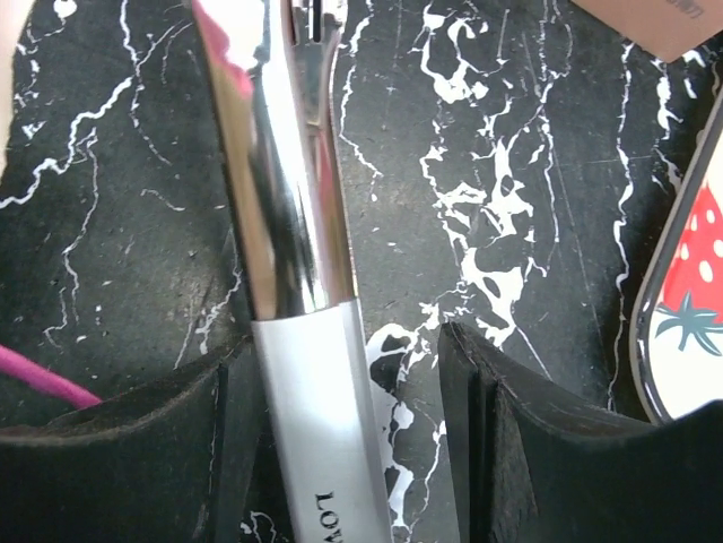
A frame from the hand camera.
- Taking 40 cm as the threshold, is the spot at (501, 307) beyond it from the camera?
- no
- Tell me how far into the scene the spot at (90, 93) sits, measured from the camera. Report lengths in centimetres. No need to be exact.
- It's about 15 cm away.
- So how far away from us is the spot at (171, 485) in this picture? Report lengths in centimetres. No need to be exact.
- Somewhere near 7 cm.
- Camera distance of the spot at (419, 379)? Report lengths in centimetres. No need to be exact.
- 17 cm, roughly.
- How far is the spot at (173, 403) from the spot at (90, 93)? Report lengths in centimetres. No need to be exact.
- Roughly 12 cm.
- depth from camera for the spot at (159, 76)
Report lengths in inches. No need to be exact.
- It's about 6 in away.
